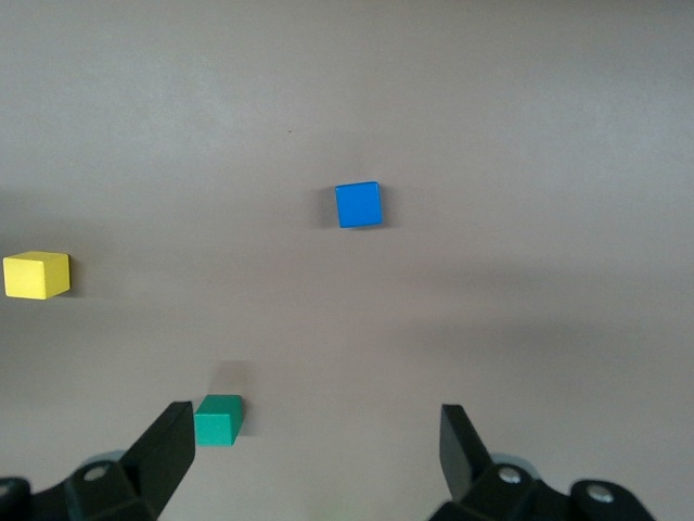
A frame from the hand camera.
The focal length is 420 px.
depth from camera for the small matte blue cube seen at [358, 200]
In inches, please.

The small matte blue cube seen at [358, 200] sits about 19.3 inches away.

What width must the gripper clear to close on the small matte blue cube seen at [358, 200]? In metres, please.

Close to 0.051 metres.

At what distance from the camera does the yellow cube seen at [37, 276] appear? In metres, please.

The depth is 0.510 metres.

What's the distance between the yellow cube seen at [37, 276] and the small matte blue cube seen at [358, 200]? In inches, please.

It comes to 15.9 inches.

